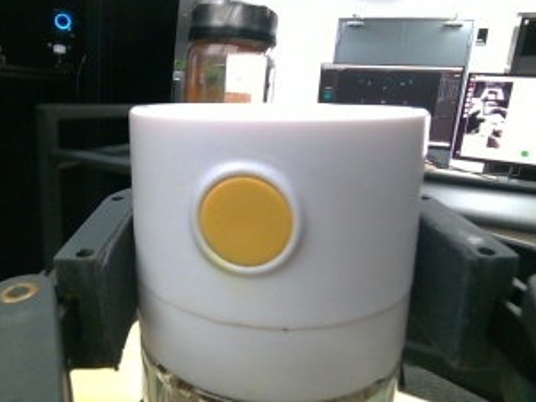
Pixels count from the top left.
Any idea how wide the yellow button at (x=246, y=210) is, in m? approximately 0.014 m
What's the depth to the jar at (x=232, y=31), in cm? approximately 23.0 cm
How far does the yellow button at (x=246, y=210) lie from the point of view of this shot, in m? approximately 0.059 m
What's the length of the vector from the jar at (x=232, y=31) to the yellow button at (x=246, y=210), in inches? approximately 7.7 in
